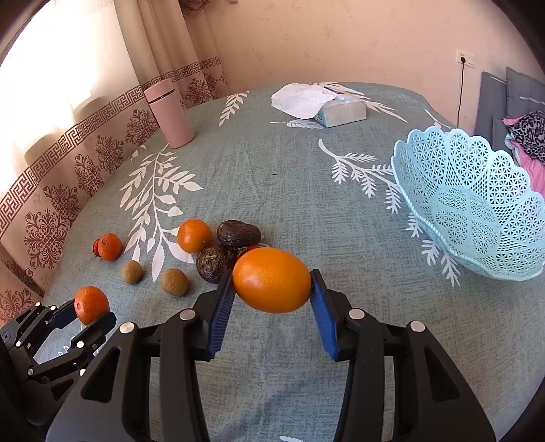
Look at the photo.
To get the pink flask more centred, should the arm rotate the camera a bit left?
yes
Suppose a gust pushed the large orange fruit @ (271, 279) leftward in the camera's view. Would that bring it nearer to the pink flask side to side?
yes
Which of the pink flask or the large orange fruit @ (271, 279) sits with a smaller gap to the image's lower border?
the large orange fruit
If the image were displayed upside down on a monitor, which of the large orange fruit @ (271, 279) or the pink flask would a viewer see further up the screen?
the large orange fruit
